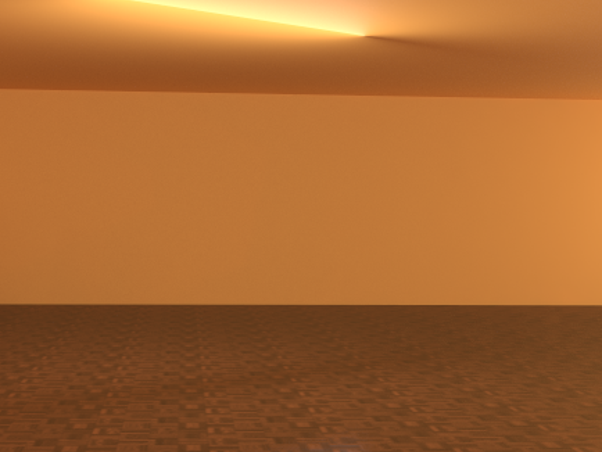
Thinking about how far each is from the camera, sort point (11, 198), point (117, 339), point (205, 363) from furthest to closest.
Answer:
1. point (11, 198)
2. point (117, 339)
3. point (205, 363)

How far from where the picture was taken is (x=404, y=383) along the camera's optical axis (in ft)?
19.0

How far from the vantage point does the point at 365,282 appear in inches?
397

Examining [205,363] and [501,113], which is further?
[501,113]

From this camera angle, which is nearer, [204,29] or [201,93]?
[204,29]

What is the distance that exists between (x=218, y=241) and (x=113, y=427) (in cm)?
539

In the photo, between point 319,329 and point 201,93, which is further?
point 201,93

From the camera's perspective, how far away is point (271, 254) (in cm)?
1001

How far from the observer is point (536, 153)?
10.2m

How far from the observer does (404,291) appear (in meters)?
10.1

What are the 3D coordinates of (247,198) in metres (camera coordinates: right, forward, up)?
(-0.43, 9.98, 0.22)

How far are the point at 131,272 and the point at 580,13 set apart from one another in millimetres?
5267

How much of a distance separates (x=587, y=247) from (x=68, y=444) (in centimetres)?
680

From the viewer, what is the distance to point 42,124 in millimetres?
9807

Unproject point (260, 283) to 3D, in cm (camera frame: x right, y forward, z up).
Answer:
(-33, 1001, -47)

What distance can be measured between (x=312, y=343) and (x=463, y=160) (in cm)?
329

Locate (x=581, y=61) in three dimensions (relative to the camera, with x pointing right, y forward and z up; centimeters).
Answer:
(171, 747, 100)

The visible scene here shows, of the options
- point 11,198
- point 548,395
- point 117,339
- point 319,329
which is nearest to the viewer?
point 548,395

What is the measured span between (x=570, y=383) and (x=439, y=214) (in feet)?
14.3

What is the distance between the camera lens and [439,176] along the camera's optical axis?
33.2ft

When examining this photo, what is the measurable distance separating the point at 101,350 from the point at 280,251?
3261mm

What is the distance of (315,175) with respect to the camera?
395 inches

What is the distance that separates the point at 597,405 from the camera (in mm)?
5220
